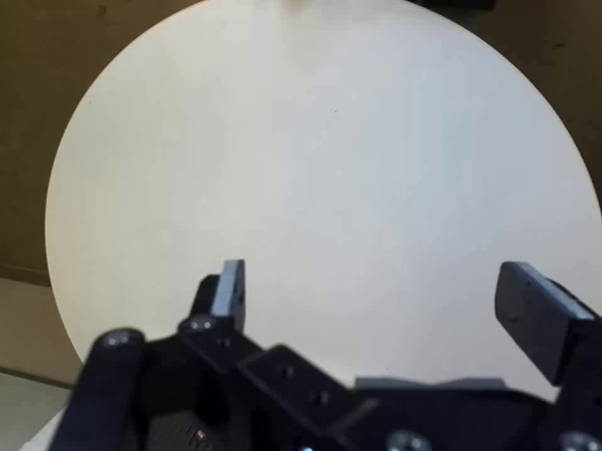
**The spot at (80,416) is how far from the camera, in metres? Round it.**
0.08 metres or so.

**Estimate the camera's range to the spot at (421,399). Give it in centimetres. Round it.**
Close to 9 centimetres.

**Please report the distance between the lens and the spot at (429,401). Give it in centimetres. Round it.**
Around 9 centimetres.

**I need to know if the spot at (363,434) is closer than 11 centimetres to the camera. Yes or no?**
Yes

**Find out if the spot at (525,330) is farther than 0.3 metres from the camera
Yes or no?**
No

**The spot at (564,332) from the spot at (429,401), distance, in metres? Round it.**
Looks like 0.06 metres.

